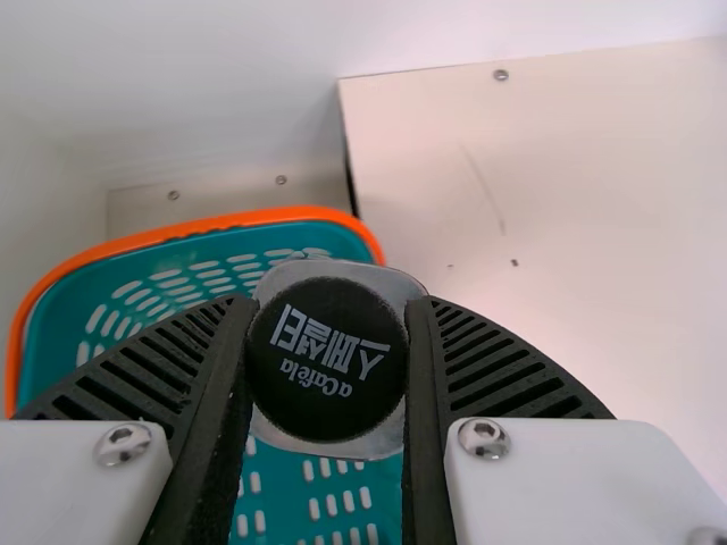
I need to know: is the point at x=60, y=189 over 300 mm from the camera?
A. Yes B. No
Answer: A.
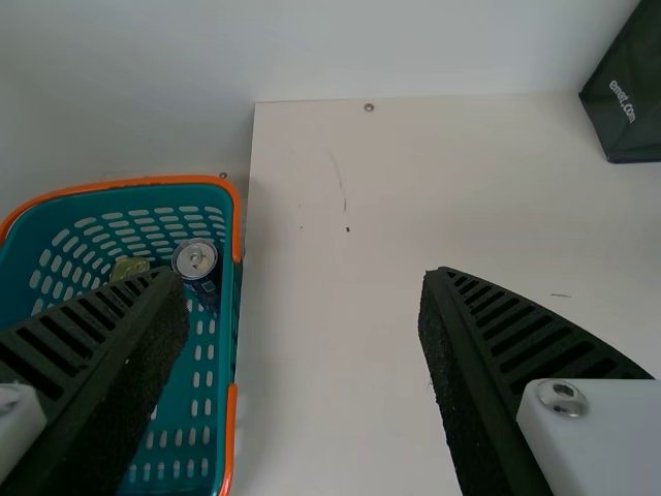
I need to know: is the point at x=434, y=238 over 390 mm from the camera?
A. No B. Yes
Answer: B.
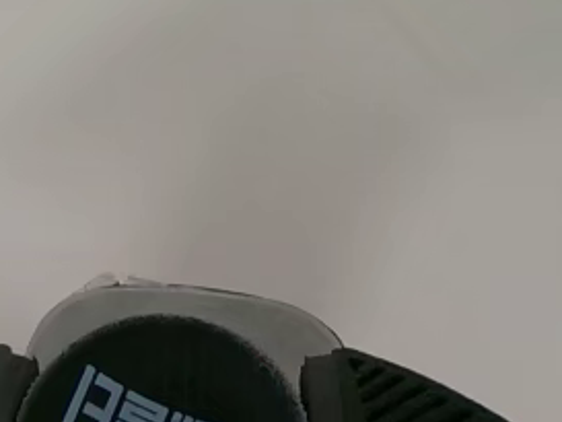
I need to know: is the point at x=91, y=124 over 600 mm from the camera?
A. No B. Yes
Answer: A.
